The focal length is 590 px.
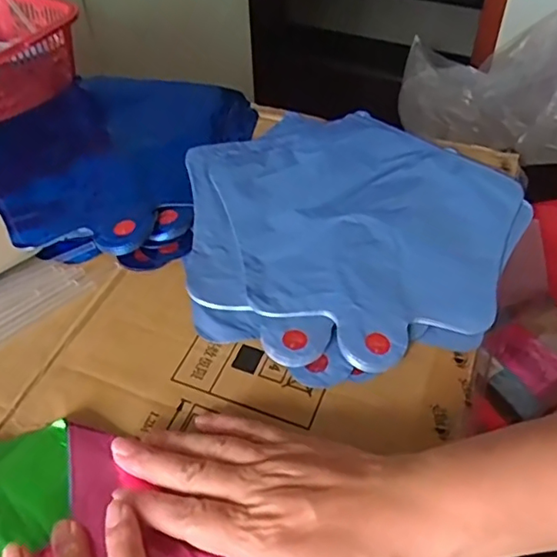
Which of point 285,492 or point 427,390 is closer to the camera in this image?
point 285,492

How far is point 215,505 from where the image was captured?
0.915ft

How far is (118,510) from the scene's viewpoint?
0.285m

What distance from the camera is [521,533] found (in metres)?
0.258

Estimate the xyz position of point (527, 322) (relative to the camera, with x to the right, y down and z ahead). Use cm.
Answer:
(30.7, 5.5, 72.7)

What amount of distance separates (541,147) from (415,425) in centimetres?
164.2

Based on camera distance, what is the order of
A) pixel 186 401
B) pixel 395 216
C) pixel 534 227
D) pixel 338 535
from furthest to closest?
pixel 534 227
pixel 395 216
pixel 186 401
pixel 338 535

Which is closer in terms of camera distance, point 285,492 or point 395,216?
point 285,492

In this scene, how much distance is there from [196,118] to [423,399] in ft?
1.156

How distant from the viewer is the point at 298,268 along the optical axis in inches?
15.96

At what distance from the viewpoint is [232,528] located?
0.879 ft

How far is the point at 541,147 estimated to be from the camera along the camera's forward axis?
174.9cm

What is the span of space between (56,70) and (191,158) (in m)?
0.210

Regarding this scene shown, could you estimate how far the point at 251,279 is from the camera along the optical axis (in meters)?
0.405

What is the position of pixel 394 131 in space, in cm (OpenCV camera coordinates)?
(10.4, -13.2, 52.9)

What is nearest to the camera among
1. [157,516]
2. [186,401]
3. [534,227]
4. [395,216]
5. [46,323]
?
[157,516]

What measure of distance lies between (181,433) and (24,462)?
0.088 m

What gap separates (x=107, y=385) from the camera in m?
0.360

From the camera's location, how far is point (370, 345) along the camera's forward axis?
0.364m

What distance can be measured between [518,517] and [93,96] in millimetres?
555

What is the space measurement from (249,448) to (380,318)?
12.6 centimetres

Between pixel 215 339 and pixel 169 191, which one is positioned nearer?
pixel 215 339

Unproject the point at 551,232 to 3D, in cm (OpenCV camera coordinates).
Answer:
(34.9, -5.8, 75.2)
